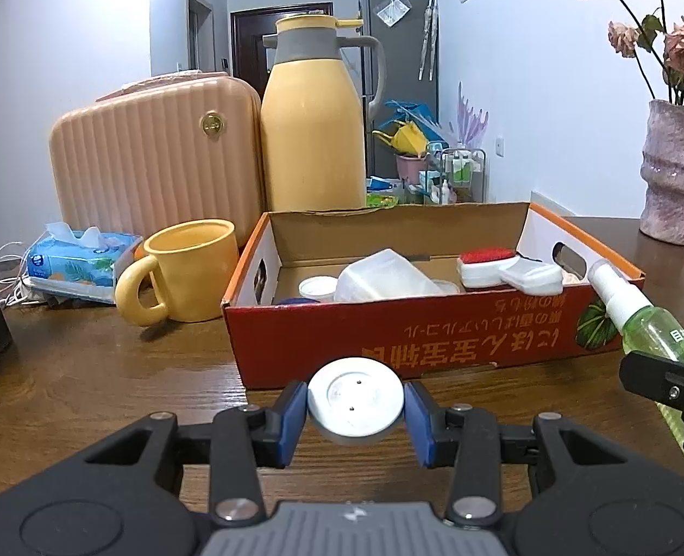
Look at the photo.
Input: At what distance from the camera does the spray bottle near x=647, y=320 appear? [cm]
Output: Around 14.9 centimetres.
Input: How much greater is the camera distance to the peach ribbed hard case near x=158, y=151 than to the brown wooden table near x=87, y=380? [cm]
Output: Around 16.6 centimetres.
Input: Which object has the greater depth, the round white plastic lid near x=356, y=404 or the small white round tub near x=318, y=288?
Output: The small white round tub.
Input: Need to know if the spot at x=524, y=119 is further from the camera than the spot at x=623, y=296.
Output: Yep.
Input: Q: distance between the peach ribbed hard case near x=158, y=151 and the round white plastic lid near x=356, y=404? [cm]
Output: Around 45.0 centimetres.
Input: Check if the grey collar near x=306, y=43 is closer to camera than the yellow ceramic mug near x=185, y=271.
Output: Nope.
